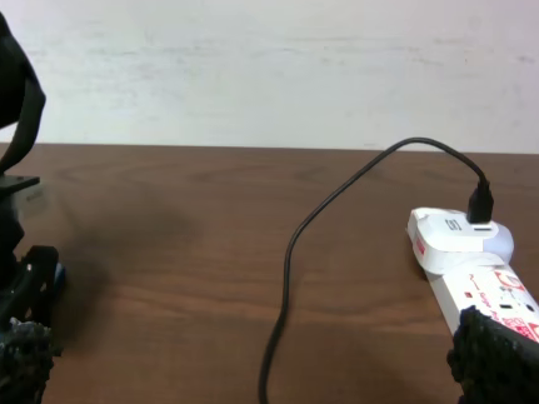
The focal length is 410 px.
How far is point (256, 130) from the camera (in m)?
0.616
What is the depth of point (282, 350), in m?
0.297
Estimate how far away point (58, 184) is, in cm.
53.6
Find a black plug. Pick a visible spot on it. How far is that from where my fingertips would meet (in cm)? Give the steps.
Where the fingertips would meet: pixel (239, 358), depth ≈ 9.5 cm
Black plug: pixel (482, 200), depth ≈ 32.5 cm
Ahead = object depth - fingertip depth = 32.5 - 9.5 = 23.0 cm
Right of the fingertips ≈ 19.5 cm
Down from the fingertips ≈ -4.2 cm
Straight-line distance = √(ahead² + right² + down²) = √(23.0² + 19.5² + (-4.2)²) = 30.4 cm
